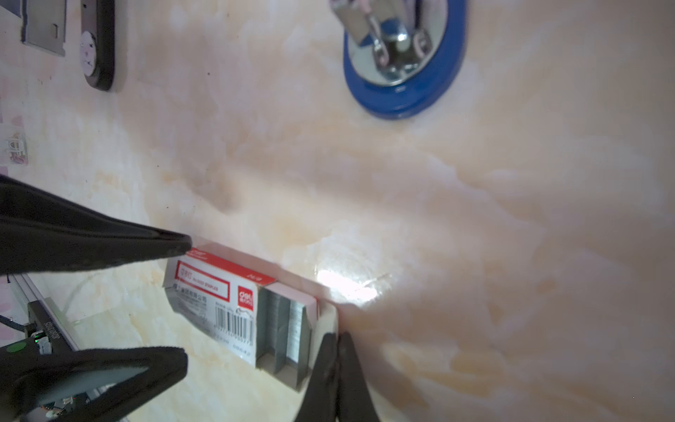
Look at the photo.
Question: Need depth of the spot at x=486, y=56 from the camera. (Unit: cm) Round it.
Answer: 7

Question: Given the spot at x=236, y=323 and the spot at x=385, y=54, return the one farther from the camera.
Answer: spot at x=236, y=323

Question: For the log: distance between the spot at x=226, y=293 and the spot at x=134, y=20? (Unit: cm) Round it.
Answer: 18

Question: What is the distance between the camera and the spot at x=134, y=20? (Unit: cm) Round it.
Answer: 16

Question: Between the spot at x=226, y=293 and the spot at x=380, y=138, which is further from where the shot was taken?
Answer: spot at x=226, y=293

